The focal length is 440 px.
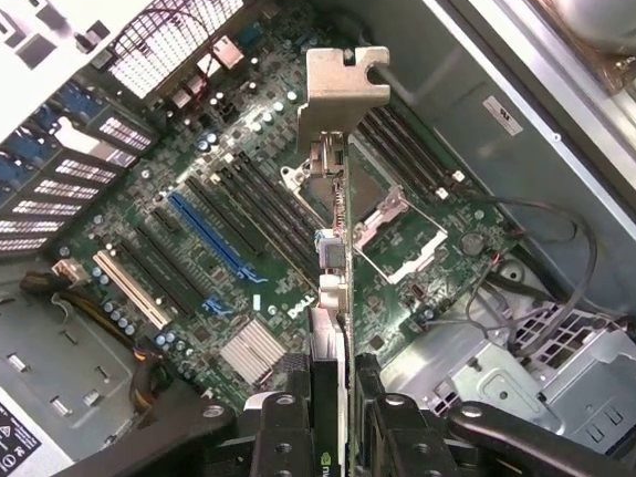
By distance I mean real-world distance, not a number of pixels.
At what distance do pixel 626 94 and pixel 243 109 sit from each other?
36.8cm

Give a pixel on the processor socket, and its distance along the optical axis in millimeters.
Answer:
(394,215), 381 millimeters

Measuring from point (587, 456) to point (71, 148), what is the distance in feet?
1.015

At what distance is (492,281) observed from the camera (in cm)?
41.0

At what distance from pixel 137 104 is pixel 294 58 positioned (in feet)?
0.462

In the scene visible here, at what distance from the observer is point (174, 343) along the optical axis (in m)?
0.385

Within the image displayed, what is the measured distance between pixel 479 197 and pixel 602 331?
135mm

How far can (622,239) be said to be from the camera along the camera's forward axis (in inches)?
10.50

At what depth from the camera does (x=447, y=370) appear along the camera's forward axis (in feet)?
1.347

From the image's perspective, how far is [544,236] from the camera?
1.193ft

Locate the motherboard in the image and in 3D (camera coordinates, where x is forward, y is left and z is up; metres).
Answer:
[176,263], at (0.378, 0.124, -0.022)

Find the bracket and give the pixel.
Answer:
(340, 93)

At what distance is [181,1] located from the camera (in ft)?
0.921

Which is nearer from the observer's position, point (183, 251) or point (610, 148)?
point (183, 251)

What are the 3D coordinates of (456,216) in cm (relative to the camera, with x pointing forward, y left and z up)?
(39.5, -12.5, 2.0)

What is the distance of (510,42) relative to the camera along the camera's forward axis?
1.365 ft

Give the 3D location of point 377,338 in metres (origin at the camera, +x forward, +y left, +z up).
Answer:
(0.394, -0.054, -0.090)

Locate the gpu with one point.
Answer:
(335, 299)

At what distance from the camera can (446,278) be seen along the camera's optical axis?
397 mm

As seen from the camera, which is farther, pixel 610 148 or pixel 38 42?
pixel 610 148

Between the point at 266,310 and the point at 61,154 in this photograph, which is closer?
the point at 61,154
